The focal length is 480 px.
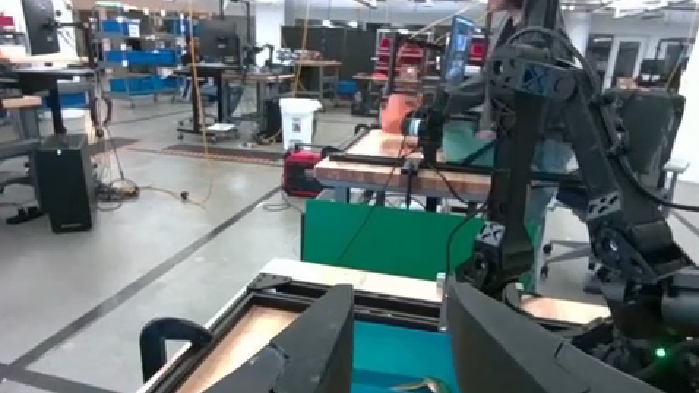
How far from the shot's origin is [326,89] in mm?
5658

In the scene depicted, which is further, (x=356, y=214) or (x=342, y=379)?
(x=356, y=214)

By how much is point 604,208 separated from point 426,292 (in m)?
0.384

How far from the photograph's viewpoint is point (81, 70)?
13.034 feet

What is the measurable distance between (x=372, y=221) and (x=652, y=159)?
4.527 ft

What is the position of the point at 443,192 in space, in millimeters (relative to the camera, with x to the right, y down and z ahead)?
(341, -14, 1708)

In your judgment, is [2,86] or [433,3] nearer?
[2,86]

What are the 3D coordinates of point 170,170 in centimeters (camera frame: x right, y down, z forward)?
(-189.8, -27.3, 509.1)

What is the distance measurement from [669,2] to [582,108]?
209.11 inches

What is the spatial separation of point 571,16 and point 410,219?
171.05 inches

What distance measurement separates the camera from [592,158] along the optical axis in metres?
0.523

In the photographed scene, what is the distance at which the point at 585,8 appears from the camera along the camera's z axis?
4.898 metres

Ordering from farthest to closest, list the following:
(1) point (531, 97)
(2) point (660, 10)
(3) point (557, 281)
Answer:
(2) point (660, 10) > (3) point (557, 281) > (1) point (531, 97)

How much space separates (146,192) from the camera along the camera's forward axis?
437.3 centimetres

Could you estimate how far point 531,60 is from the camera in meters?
0.568

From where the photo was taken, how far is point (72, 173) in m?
3.329

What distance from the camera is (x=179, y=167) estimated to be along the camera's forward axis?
16.901 ft

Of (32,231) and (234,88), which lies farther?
(234,88)

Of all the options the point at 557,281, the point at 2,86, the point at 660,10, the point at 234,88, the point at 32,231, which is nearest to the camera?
the point at 557,281

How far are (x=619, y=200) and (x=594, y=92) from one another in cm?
12.7

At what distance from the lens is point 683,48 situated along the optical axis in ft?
15.565

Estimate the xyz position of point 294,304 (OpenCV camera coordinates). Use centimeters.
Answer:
(-8.9, 17.7, 76.4)

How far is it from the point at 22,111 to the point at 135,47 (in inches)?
97.05
